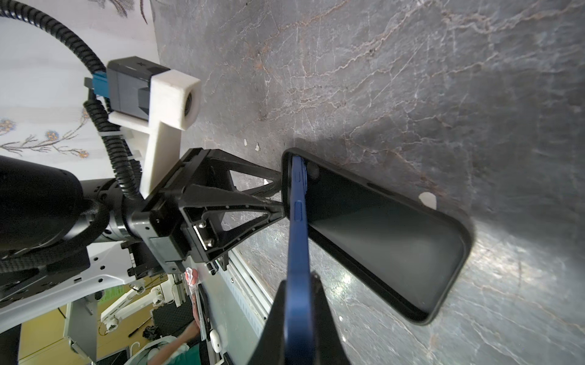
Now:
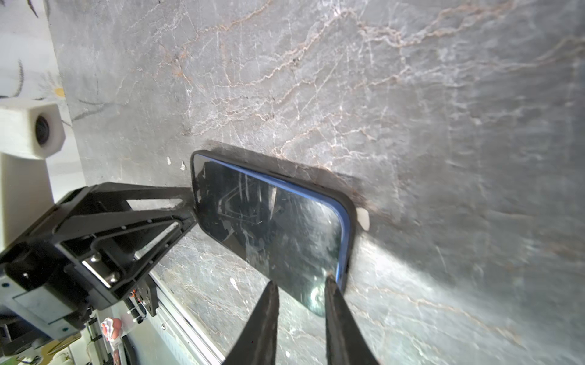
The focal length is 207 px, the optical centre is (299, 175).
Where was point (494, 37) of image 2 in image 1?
out of view
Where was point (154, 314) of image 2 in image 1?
[225, 269]
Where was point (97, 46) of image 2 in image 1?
[192, 46]
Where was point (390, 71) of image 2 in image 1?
[474, 58]
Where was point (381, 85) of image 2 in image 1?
[462, 72]
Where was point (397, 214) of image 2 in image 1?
[468, 200]
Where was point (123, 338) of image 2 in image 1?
[199, 285]
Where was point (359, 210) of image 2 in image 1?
[426, 194]
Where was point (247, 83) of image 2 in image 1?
[322, 73]
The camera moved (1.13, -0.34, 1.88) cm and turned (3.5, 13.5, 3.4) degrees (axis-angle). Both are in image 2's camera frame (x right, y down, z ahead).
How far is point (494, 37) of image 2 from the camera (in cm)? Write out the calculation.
Match in image 1: out of view, so can't triangulate
Estimated depth ≈ 7.2 cm
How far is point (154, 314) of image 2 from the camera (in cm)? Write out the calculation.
Match in image 1: (225, 269)
Lens distortion: small, but non-square pixels can throw off triangulation
Estimated depth ≈ 35.7 cm
